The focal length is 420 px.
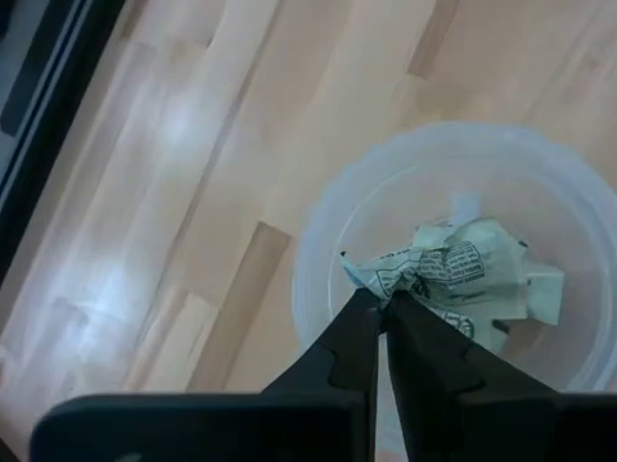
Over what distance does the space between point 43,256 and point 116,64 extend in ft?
0.470

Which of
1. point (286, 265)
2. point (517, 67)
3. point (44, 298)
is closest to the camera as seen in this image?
point (517, 67)

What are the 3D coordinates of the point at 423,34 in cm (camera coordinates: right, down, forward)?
(5.7, -9.7, 20.0)

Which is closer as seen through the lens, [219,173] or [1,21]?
[219,173]

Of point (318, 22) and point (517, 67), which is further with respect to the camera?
point (318, 22)

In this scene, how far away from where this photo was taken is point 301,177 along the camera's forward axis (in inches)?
8.57

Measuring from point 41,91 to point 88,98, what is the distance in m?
0.028

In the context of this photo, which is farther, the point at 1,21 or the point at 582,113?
the point at 1,21

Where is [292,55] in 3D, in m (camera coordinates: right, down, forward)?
(-0.009, -0.098, 0.234)

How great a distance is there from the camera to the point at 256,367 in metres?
0.211

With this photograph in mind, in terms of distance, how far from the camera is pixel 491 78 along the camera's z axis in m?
0.181

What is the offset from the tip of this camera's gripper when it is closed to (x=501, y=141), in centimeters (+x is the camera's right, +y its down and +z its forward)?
(4.2, -4.8, 1.9)

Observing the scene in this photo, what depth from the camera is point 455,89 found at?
188mm

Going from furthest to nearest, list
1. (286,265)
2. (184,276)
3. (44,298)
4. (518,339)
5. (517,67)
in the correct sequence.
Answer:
(44,298), (184,276), (286,265), (517,67), (518,339)

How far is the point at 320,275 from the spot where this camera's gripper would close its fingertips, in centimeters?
4.2

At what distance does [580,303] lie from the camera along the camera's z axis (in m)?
0.150

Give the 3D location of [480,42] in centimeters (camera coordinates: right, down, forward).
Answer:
(7.9, -8.7, 18.6)

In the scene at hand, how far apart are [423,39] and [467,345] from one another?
0.572 feet

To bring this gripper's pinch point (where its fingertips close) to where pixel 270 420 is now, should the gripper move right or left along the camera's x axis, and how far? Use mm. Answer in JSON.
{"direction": "left", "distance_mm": 23}

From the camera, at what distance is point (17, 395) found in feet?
0.951

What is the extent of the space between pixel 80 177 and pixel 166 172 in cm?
8.0

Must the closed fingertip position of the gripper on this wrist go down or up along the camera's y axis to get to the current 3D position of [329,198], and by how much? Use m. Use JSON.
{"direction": "up", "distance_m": 0.032}

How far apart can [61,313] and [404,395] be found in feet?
0.893

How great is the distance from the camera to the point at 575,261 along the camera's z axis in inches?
6.04

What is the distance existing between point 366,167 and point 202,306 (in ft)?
0.436

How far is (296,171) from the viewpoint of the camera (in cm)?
22.0

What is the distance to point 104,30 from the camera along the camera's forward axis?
12.17 inches
